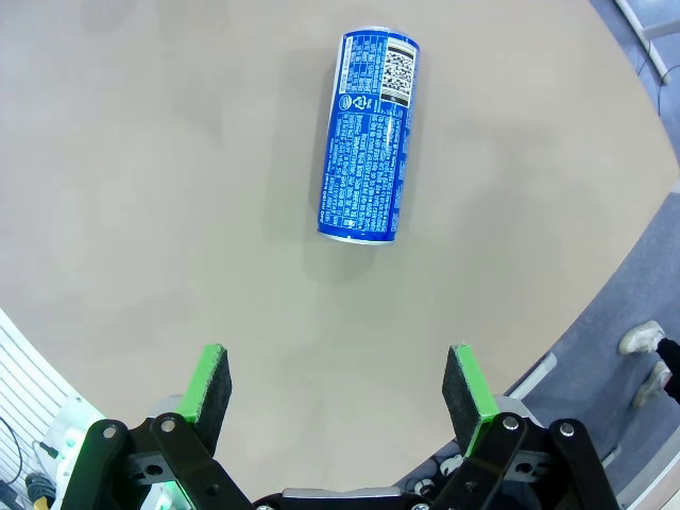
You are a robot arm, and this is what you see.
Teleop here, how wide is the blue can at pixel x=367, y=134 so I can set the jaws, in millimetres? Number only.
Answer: 49
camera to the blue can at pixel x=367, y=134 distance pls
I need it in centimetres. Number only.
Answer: 21.7
